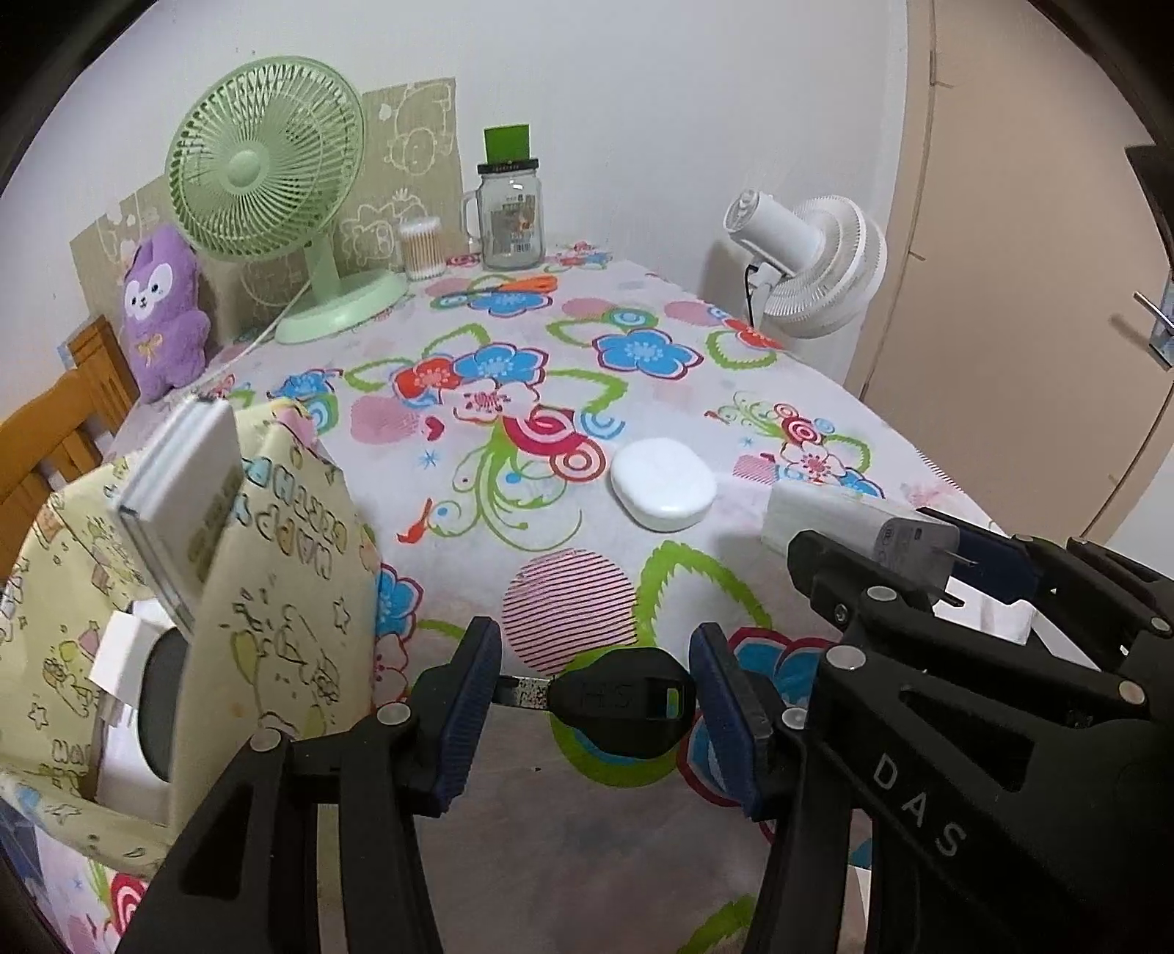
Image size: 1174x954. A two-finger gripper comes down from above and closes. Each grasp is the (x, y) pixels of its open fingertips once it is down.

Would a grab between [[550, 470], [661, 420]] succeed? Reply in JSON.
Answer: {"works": false, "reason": "misses"}

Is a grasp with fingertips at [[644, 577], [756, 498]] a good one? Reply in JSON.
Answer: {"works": false, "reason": "slips"}

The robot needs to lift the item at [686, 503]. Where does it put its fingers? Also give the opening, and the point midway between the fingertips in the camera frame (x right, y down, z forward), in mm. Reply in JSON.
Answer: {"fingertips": [[590, 480], [734, 502]], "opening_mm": 74, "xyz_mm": [36, -11, 224]}

